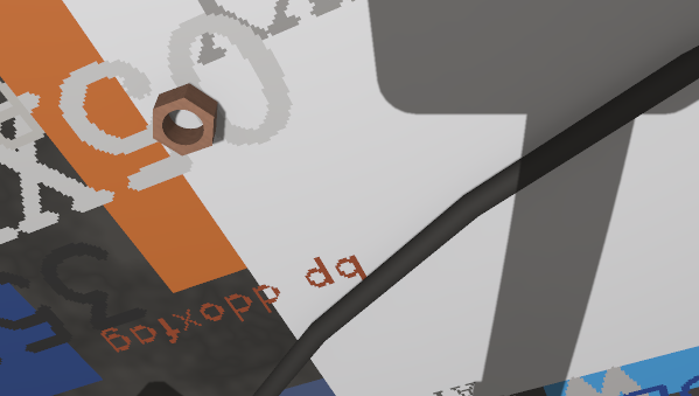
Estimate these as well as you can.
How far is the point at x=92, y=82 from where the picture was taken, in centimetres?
~11.4 cm
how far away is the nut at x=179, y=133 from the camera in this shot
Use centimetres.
~11.7 cm
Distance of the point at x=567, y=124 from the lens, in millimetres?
~121 mm
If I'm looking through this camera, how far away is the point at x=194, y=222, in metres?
~0.132 m
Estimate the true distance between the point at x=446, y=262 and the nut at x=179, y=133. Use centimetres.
~5.7 cm
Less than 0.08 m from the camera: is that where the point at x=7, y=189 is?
no
